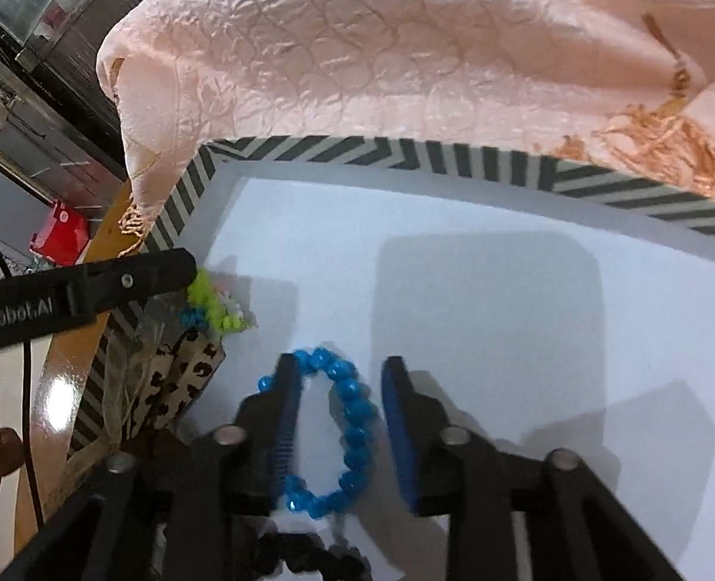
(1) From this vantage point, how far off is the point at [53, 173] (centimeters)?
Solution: It's roughly 144 centimeters from the lens.
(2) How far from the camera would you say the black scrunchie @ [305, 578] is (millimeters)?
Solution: The black scrunchie @ [305, 578] sits about 117 millimeters away.
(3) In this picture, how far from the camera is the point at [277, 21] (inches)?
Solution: It's roughly 6 inches from the lens.
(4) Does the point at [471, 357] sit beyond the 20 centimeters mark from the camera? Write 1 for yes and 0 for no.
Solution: 0
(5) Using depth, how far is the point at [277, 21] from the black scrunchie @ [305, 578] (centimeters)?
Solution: Straight line: 27 centimeters.
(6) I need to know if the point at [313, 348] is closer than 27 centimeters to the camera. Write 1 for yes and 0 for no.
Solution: 1
